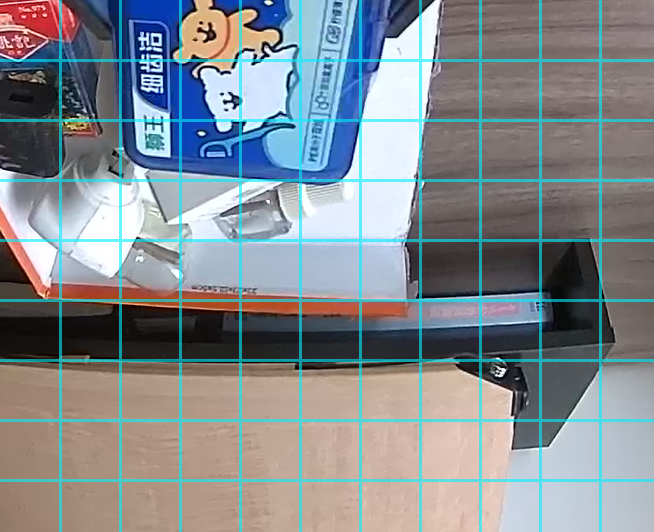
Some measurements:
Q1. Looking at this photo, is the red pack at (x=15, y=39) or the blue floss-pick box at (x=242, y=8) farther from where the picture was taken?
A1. the red pack

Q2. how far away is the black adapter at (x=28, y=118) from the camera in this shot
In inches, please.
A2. 10.5 inches

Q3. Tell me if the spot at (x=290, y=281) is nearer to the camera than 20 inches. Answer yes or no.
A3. yes

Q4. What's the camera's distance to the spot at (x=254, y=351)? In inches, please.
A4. 14.9 inches

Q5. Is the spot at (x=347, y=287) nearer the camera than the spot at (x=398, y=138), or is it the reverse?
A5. the spot at (x=398, y=138)

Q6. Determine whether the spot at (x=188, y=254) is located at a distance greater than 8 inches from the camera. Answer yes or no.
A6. yes

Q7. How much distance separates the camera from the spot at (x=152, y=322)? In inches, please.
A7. 17.9 inches

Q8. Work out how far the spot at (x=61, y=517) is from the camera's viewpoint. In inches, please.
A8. 17.5 inches

